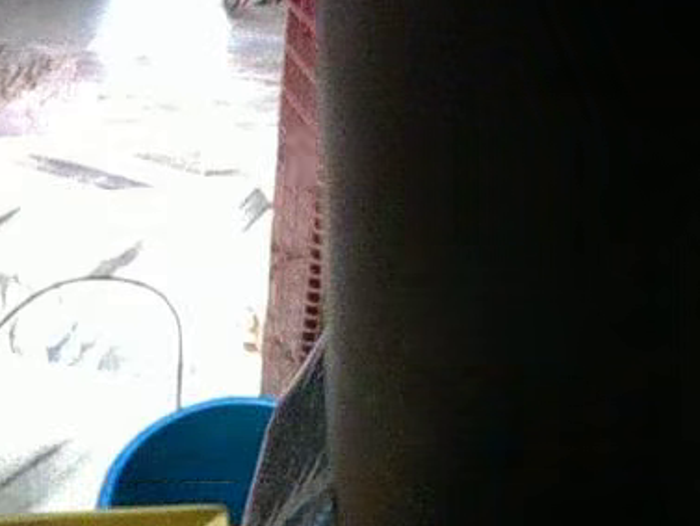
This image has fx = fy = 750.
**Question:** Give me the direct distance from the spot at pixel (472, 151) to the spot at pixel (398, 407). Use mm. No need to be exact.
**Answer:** 24 mm

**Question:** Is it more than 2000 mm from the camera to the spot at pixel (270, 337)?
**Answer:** no

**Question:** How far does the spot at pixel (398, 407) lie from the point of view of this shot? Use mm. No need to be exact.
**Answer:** 66 mm

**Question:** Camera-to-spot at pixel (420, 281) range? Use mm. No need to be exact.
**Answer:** 60 mm

